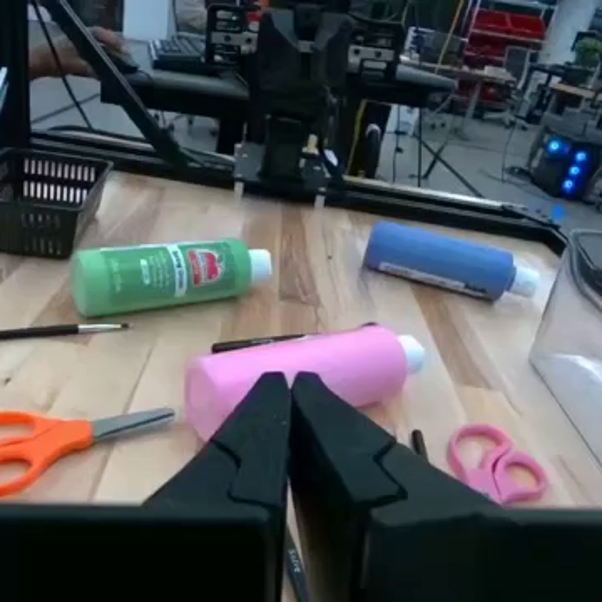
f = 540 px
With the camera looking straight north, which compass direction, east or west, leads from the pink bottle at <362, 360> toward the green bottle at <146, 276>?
west
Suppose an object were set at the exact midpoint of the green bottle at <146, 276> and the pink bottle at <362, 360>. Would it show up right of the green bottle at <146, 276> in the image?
yes
